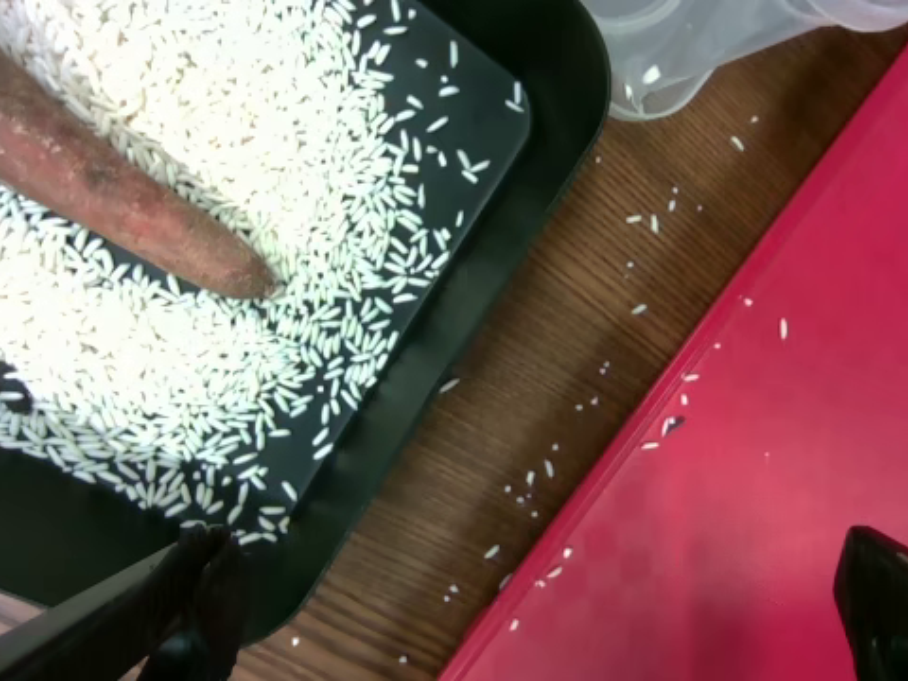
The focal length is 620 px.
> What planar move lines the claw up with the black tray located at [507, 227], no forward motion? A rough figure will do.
Move the gripper 0 inches to the left and 1 inch up.
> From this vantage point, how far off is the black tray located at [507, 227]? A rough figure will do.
I'd say 7 inches.
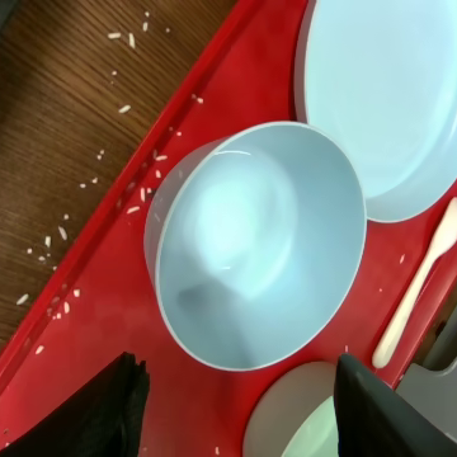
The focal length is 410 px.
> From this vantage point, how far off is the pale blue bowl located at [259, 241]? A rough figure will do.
I'd say 10 inches.
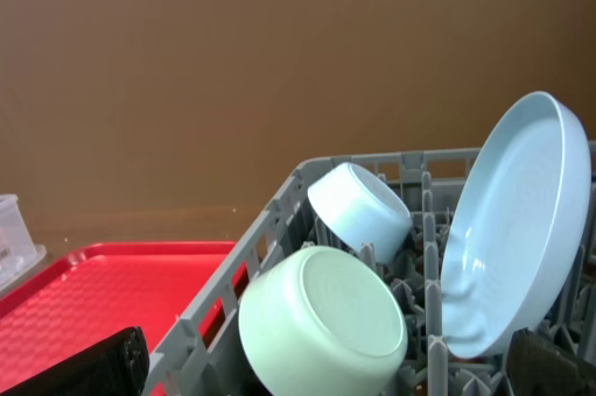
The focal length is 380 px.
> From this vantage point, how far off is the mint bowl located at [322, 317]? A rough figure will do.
I'd say 9 inches.
